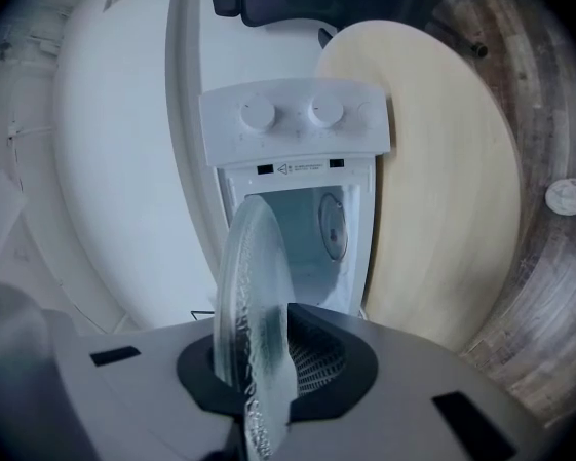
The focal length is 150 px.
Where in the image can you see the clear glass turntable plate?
[248, 311]

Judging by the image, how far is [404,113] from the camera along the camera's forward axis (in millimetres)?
149

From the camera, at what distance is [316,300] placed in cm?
39.3

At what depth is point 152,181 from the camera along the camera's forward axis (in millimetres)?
758

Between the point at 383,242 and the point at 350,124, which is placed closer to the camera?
the point at 350,124

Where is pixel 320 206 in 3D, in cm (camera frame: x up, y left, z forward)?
(7.2, -9.9, 46.1)

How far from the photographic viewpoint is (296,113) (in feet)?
0.519

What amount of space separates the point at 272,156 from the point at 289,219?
1.107ft

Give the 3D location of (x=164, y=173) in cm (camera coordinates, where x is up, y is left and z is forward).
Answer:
(34.7, 73.4, 75.0)

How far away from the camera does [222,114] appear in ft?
0.495

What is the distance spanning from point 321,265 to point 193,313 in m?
1.196

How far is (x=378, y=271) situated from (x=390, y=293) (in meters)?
0.048

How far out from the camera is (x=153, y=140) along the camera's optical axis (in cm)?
65.7

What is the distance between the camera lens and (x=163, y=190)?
79.3 centimetres

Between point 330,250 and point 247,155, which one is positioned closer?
point 247,155

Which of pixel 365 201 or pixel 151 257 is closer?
pixel 365 201

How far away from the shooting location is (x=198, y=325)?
69 millimetres

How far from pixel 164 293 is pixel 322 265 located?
4.943ft
